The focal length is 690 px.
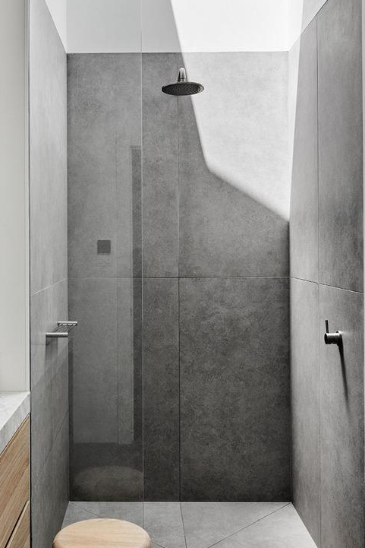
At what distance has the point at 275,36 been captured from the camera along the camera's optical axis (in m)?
3.71

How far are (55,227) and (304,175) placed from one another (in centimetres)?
144

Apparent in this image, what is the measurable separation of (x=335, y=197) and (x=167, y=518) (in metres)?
1.79

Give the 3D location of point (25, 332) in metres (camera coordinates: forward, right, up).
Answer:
(2.28, -0.52, -0.20)

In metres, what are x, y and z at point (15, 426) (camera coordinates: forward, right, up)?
(2.00, -0.49, -0.45)

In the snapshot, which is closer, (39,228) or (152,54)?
(39,228)

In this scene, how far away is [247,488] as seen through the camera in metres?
3.65

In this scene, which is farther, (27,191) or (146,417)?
(146,417)

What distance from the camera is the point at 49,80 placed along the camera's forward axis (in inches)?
88.8

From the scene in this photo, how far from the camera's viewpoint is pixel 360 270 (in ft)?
7.79

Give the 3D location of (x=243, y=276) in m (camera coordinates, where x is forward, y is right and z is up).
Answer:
(3.67, 0.32, -0.01)

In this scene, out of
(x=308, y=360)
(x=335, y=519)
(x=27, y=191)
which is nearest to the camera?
(x=27, y=191)

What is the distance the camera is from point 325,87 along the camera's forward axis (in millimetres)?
2892

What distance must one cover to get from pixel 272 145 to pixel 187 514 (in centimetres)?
196

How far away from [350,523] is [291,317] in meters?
1.30

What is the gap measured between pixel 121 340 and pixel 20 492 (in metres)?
0.58

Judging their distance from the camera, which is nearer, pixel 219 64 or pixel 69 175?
pixel 69 175

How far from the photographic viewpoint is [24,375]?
2.28 metres

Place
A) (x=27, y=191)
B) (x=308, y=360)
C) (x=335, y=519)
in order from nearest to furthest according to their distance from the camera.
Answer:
(x=27, y=191), (x=335, y=519), (x=308, y=360)

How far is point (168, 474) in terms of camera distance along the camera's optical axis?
11.9 feet

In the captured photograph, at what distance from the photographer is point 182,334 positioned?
12.0 ft

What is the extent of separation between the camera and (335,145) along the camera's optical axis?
2.74 meters

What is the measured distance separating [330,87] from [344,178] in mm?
438
